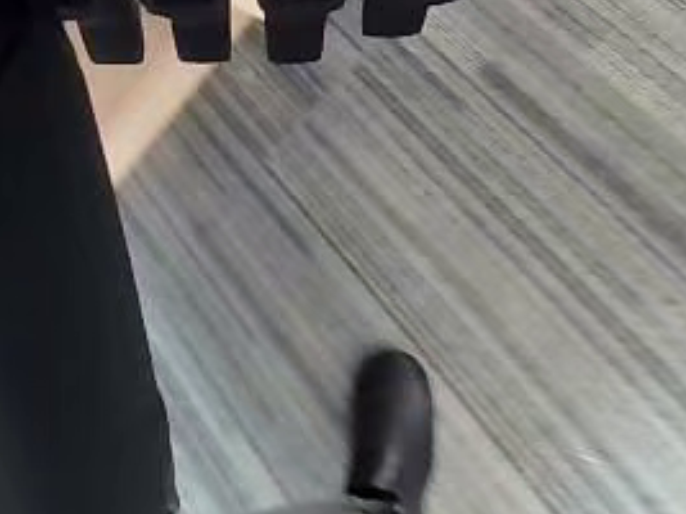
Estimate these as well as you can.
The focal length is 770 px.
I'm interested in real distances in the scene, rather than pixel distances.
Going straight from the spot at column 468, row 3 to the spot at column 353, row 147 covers 157 mm.
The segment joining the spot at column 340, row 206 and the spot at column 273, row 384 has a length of 177 mm.
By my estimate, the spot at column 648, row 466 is 611 mm from the camera.
